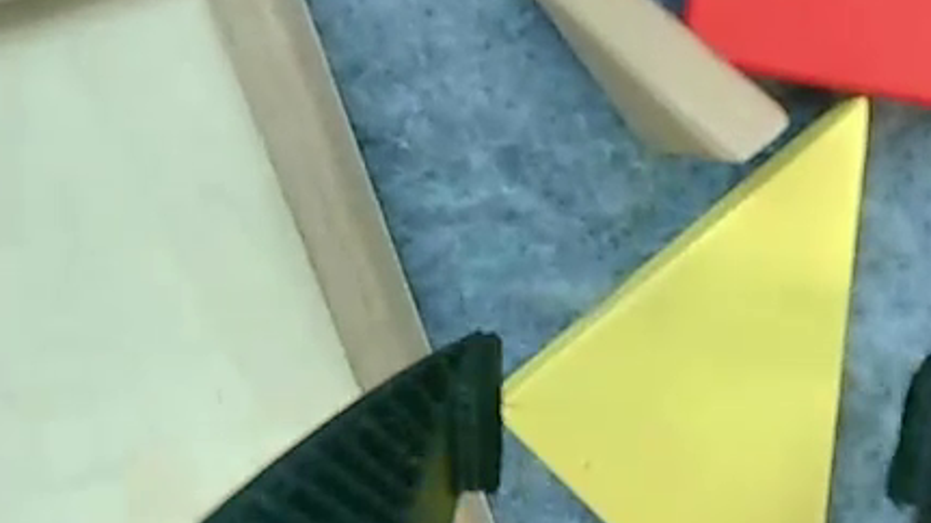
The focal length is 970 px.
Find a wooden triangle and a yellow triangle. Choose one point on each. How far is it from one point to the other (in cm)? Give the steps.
Wooden triangle: at (690, 104), depth ~ 10.6 cm
Yellow triangle: at (679, 407), depth ~ 13.5 cm
Offset across the image ~ 4.0 cm
Depth offset = 13.5 - 10.6 = 2.9 cm
Straight-line distance = sqrt(offset across the image**2 + depth offset**2) = sqrt(4.0**2 + 2.9**2) = 4.9 cm
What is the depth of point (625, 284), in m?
0.140
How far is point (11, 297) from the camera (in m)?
0.153
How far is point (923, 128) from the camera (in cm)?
12.8
